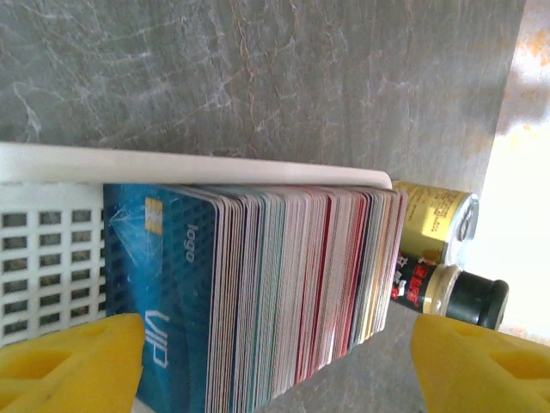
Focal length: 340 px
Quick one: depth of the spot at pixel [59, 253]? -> 11.6 cm
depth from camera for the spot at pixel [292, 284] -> 12.7 cm
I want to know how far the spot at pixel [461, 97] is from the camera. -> 36.7 cm
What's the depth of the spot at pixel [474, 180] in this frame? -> 48.3 cm
